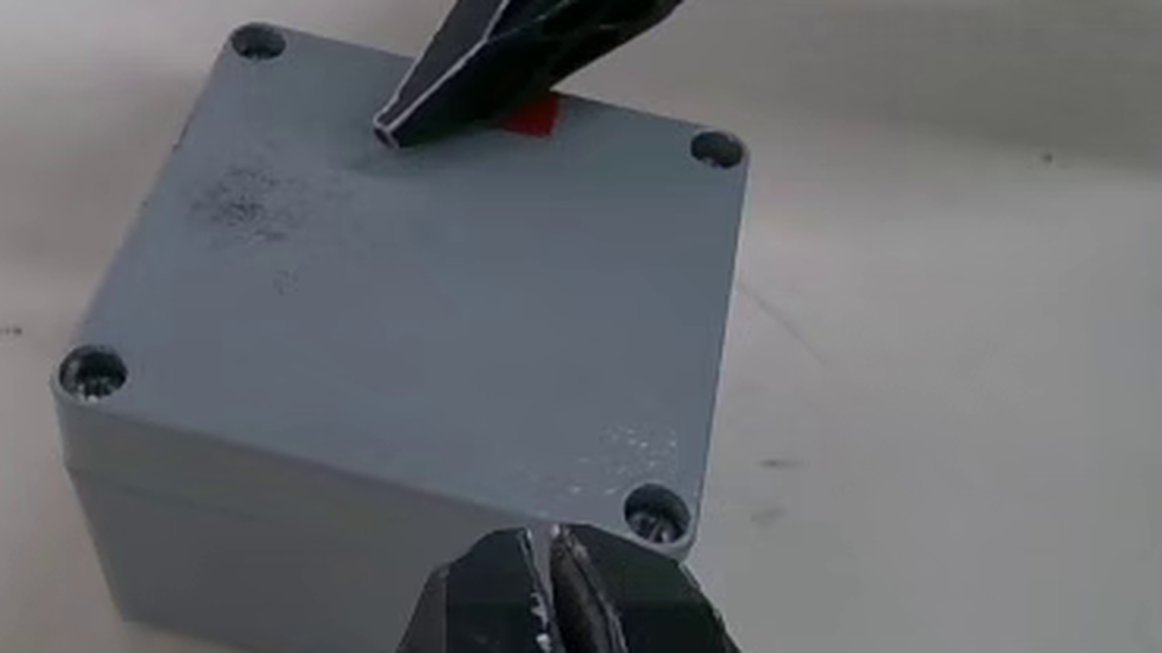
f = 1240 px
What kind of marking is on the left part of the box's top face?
A dark, speckled smudge

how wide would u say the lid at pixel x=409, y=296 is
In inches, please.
2.8 inches

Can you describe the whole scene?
A grey box with a recessed hole at each corner of its top sits on a pale, lightly marked surface. A dark, pointed tool reaches over its far edge next to a small red patch, and dark gripper jaws show at the bottom of the view.

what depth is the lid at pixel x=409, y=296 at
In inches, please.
5.8 inches

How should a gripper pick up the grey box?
Grip it firmly by opposite sides

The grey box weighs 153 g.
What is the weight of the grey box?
153 g

